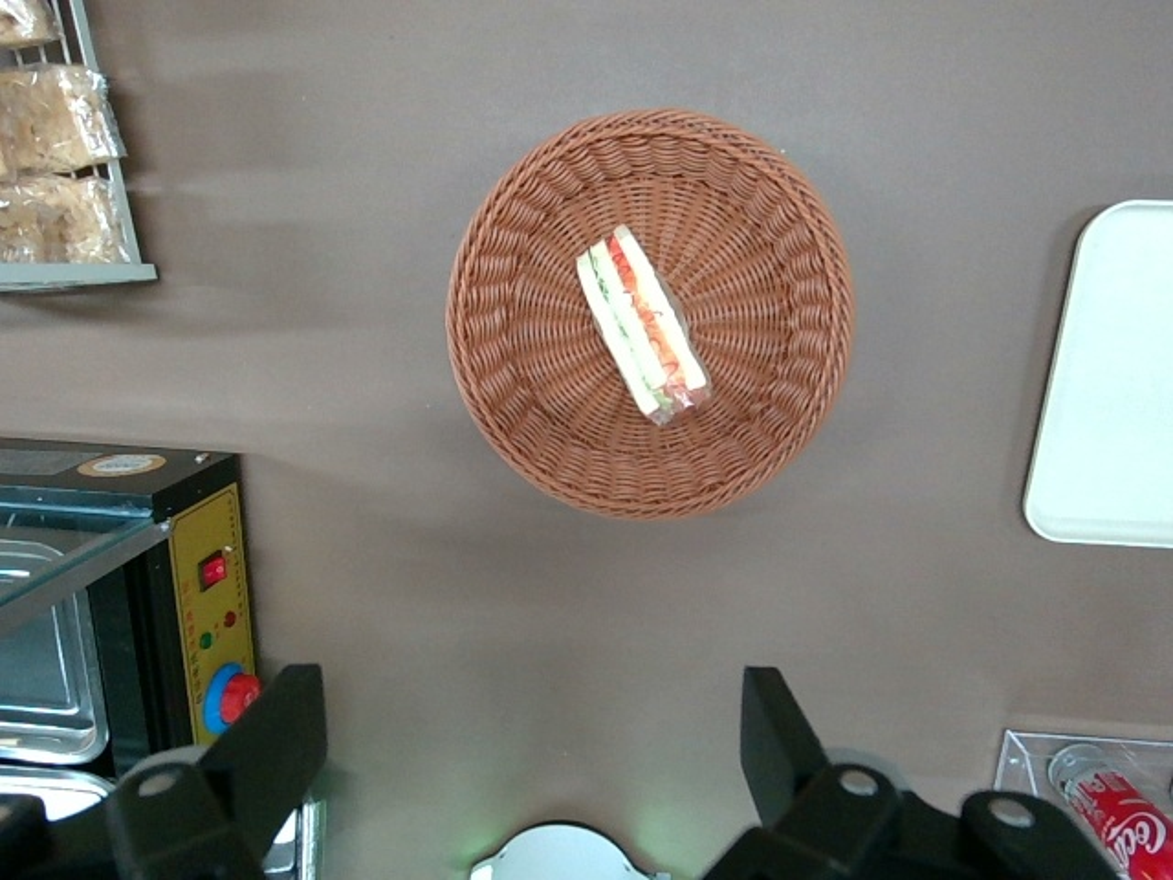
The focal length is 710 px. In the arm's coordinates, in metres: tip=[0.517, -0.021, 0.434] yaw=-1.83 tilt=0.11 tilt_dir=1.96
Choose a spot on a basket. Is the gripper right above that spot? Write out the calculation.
Basket: at (726, 219)
Spot straight below the gripper: (619, 393)
Error right in the picture ≈ 0.081 m
Error up in the picture ≈ 0.132 m
Picture right, in the arm's axes = (cos(yaw), sin(yaw)) = (cos(-1.83), sin(-1.83)) = (-0.256, -0.967)
Picture up, in the arm's axes = (-sin(yaw), cos(yaw)) = (0.967, -0.256)
Move = error right · picture right + error up · picture up = 0.081 · (-0.256, -0.967) + 0.132 · (0.967, -0.256) = (0.107, -0.112) m
New position = tip + move = (0.517, -0.021) + (0.107, -0.112) = (0.624, -0.133) m
Distance to move = √(0.107² + (-0.112)²) = 0.155 m
Lined up (within 0.02 m)? 0.155 ≥ 0.02, so no
